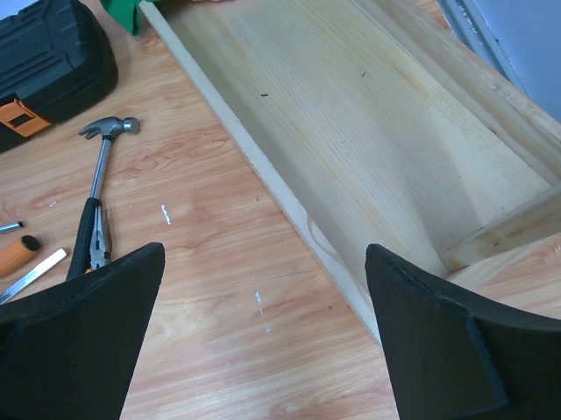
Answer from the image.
From the viewpoint of this photo, the spot at pixel x=343, y=398 is 30 centimeters away.
Between the spot at pixel x=507, y=279 and the spot at pixel x=24, y=242, the one lying at greater depth is the spot at pixel x=24, y=242.
Measured in 3D, the distance from the spot at pixel x=24, y=242 to the spot at pixel x=343, y=398 is 38 centimeters.
Comparing the spot at pixel x=76, y=190 and the spot at pixel x=405, y=144, the smaller distance from the camera belongs to the spot at pixel x=405, y=144.
The estimated depth of the spot at pixel x=226, y=136 from the camera is 40 centimeters.
The spot at pixel x=543, y=80 lies at roughly 37 centimeters from the camera.
